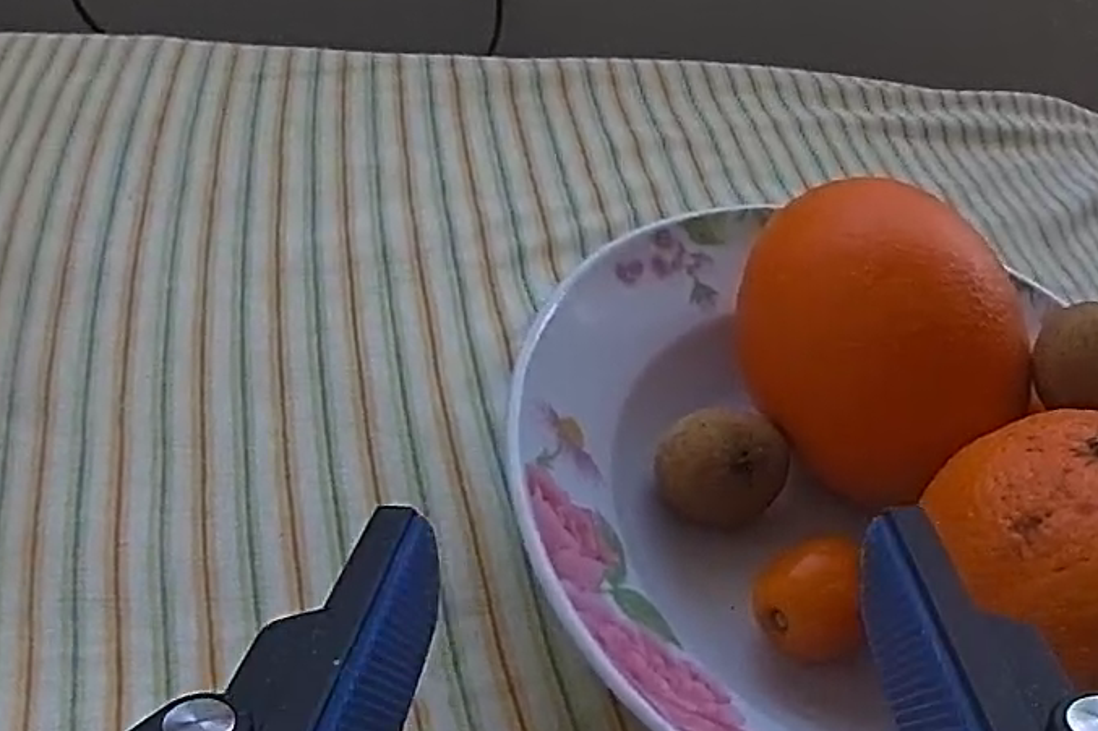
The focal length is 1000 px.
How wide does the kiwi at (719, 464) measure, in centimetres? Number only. 2.8
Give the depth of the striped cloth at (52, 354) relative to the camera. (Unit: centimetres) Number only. 20.8
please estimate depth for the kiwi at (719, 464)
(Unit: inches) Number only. 8.0
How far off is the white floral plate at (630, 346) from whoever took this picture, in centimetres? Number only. 22.9
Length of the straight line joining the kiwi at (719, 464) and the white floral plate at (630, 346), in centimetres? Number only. 3.9
